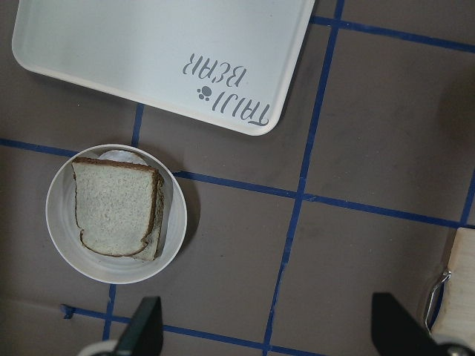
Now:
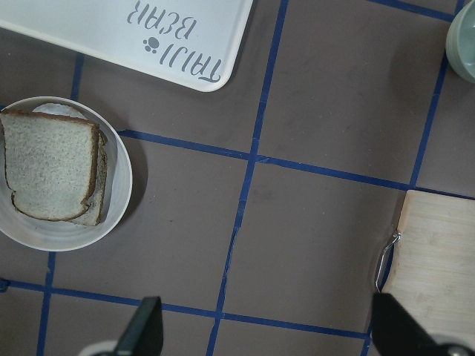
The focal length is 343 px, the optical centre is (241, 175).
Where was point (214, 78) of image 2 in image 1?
[262, 122]
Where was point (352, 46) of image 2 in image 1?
[398, 87]
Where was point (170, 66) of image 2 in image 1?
[221, 112]
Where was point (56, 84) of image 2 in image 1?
[119, 131]
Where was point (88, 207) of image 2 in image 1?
[147, 244]
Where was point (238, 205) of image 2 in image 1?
[286, 242]
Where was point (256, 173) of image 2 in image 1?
[303, 211]
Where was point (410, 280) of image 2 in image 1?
[461, 319]
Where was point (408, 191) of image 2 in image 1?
[459, 229]
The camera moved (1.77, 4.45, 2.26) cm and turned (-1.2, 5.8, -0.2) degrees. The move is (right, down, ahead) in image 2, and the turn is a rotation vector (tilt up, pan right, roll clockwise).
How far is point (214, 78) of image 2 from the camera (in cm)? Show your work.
Match in image 1: (262, 122)
Lens distortion: small
Without the rotation = (262, 122) rotated by (1.2, -5.8, 0.2) degrees = (227, 115)
Disparity in y = 115 - 78 = 37 px
Pixels from centre = 115 - 175 = -60 px
Depth = (focal length * move down - pixels from centre * move ahead) / disparity = (343 * 4.45 - (-60) * 2.26) / 37 = (1526.35 - (-135.6)) / 37 = 1661.95 / 37 = 44.9 cm
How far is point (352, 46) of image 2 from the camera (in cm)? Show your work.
Match in image 1: (398, 87)
Lens distortion: small
Without the rotation = (398, 87) rotated by (1.2, -5.8, 0.2) degrees = (359, 83)
Disparity in y = 83 - 46 = 37 px
Pixels from centre = 83 - 175 = -92 px
Depth = (focal length * move down - pixels from centre * move ahead) / disparity = (343 * 4.45 - (-92) * 2.26) / 37 = (1526.35 - (-207.92)) / 37 = 1734.27 / 37 = 46.9 cm
